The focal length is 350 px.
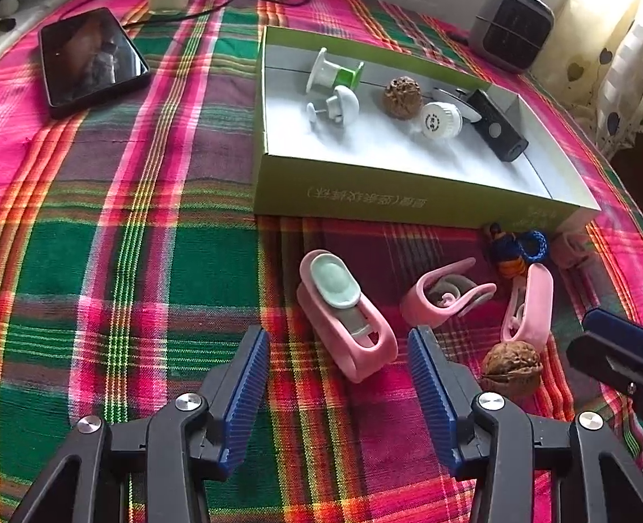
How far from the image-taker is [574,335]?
17.2cm

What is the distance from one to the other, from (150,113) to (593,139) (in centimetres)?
79.0

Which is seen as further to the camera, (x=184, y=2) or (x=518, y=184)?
(x=184, y=2)

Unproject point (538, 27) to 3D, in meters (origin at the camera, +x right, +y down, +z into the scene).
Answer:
(0.312, -0.337, 0.347)

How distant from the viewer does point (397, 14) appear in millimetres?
425

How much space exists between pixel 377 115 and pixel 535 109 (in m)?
0.297

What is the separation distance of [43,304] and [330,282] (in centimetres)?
11.9

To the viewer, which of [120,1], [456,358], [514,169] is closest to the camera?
[456,358]

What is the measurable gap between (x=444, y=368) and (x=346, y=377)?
4.8cm

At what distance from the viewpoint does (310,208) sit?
157mm

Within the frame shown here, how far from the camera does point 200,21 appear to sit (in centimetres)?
26.0

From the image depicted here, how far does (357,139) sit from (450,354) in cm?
13.8

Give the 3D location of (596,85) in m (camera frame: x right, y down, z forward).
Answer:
(0.653, -0.414, 0.558)

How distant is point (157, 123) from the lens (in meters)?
0.172

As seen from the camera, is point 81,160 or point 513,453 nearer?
point 513,453

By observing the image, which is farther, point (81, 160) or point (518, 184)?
point (518, 184)

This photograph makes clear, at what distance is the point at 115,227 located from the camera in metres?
0.136

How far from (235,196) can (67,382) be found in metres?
0.111

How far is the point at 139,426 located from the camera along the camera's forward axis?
69 millimetres

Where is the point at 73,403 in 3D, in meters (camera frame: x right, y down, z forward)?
(-0.090, 0.052, 0.096)

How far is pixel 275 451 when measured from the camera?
10.9cm

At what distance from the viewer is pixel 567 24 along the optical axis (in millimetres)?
498

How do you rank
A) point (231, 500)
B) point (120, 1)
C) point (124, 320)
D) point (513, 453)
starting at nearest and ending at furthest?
point (513, 453), point (231, 500), point (124, 320), point (120, 1)
